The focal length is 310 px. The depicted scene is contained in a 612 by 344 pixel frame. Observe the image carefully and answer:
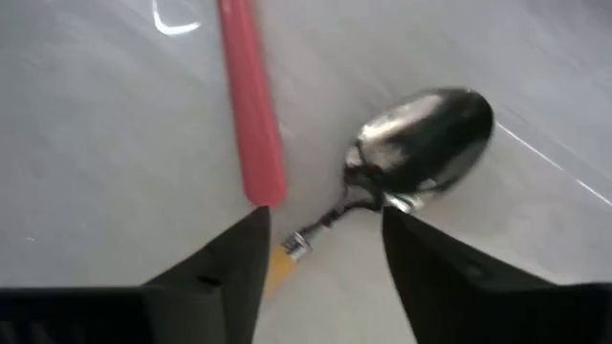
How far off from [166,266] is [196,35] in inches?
4.96

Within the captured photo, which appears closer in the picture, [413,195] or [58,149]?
[413,195]

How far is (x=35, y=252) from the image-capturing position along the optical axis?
19.1 centimetres

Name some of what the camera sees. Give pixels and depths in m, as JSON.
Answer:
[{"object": "bowl", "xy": [426, 148], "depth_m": 0.117}]

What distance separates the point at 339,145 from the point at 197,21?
92mm

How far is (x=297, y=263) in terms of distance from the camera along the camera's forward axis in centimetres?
15.7

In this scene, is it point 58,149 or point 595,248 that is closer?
point 595,248

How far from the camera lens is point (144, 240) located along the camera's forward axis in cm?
17.5

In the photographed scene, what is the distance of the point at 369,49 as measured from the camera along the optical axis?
0.138 metres

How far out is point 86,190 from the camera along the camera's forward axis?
0.578ft

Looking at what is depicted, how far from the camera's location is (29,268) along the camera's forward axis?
0.195 m

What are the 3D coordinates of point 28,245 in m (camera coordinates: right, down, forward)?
(-0.171, 0.045, 0.191)

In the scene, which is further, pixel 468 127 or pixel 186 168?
pixel 186 168

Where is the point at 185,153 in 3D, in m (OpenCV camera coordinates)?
(-0.062, -0.010, 0.161)

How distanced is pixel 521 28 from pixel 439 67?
0.113 ft

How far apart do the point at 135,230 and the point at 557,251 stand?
210 mm

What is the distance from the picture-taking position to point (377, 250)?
0.149m

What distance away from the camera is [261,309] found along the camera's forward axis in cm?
16.4
